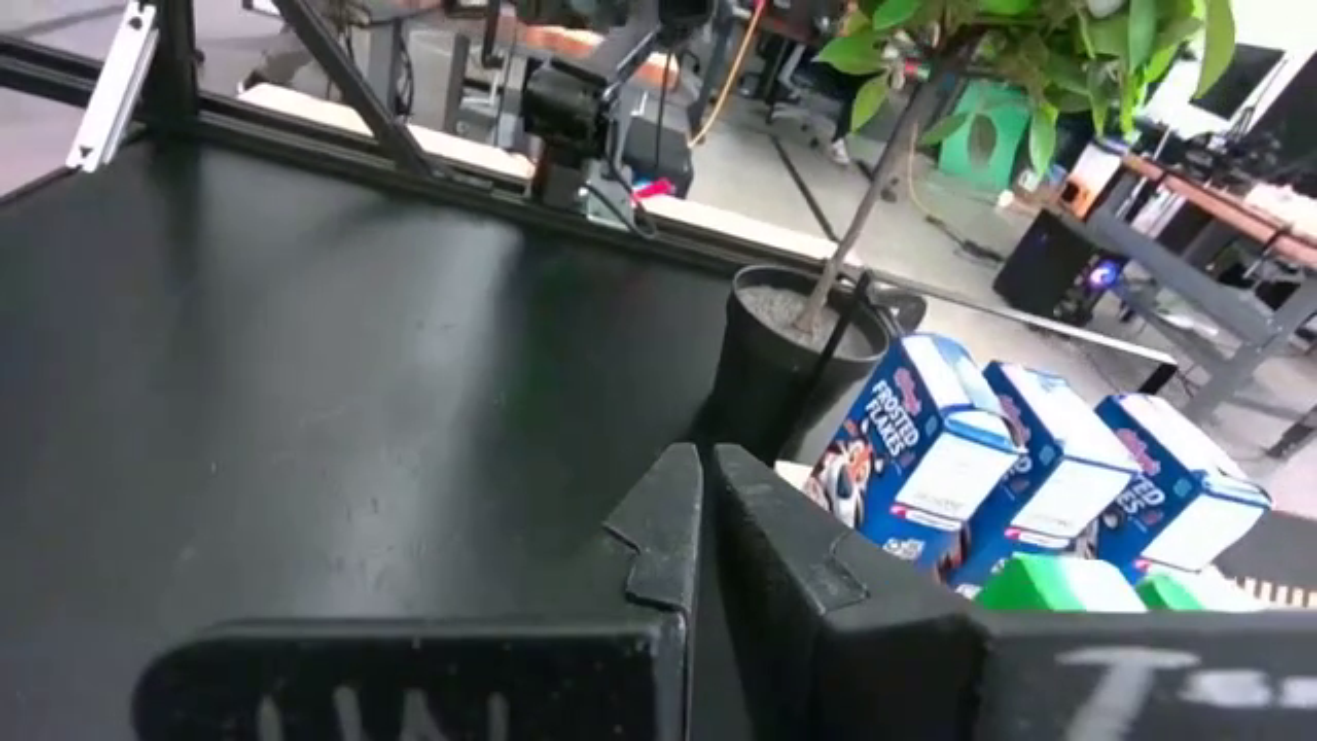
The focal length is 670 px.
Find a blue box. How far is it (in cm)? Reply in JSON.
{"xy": [920, 453], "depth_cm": 28.6}
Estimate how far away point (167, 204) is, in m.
0.529
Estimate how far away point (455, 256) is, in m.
0.599
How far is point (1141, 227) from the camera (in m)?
3.305
